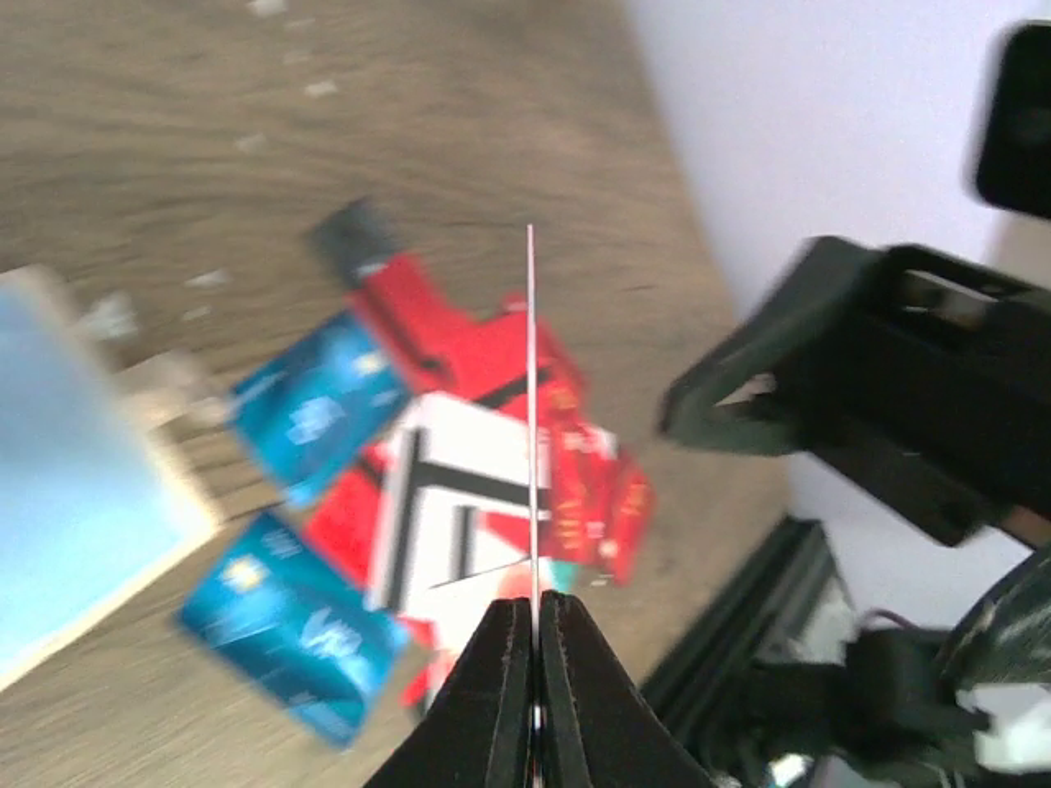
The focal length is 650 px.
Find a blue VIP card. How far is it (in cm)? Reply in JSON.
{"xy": [275, 611], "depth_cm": 23.5}
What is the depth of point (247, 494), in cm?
23.9
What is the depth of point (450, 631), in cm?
29.1
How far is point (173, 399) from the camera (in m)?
0.23
